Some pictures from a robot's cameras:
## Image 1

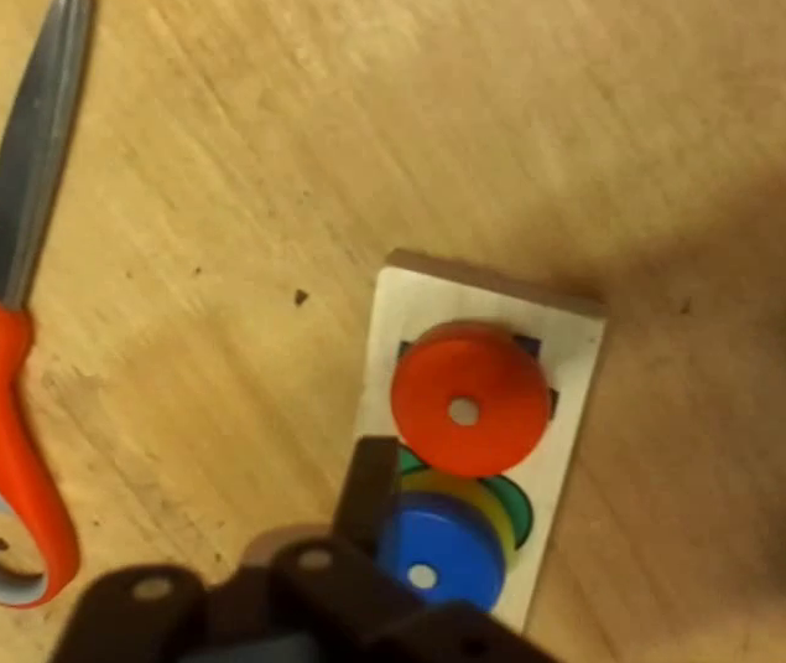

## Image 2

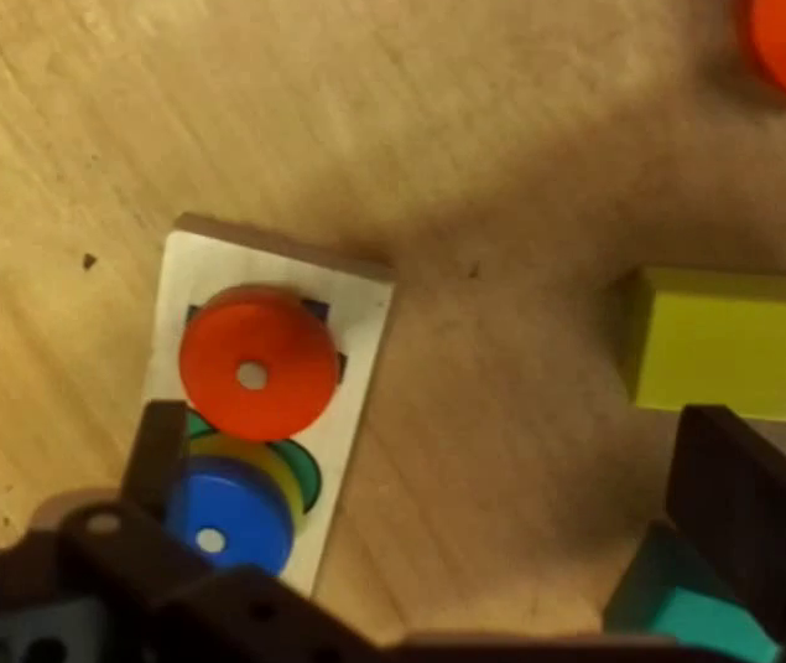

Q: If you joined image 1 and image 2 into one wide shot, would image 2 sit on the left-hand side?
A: no
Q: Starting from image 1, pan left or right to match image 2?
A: right
